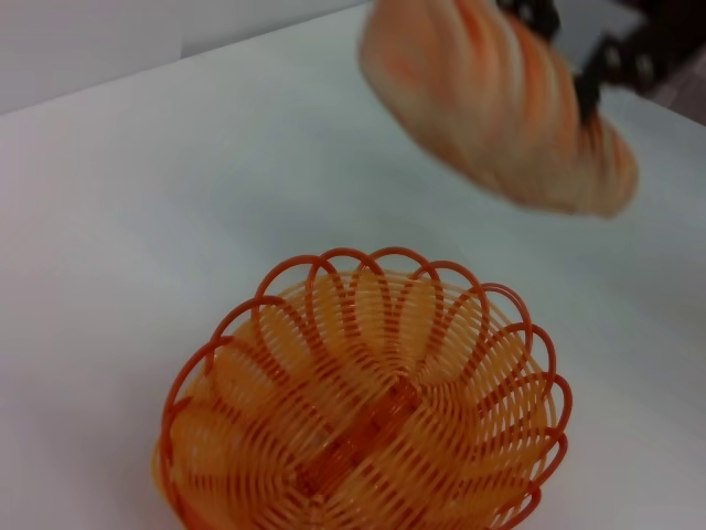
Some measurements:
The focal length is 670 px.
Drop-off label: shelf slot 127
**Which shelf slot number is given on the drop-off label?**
Slot 127

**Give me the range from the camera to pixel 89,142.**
about 15.9 in

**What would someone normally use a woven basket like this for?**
It is normally used for holding or serving things such as bread or fruit.

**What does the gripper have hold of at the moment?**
It is holding a tan and orange object that looks like a piece of bread.

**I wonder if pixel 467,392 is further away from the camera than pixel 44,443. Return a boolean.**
true

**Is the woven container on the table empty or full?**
It looks empty.

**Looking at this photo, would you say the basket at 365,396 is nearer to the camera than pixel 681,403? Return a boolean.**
true

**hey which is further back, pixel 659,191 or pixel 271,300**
pixel 659,191

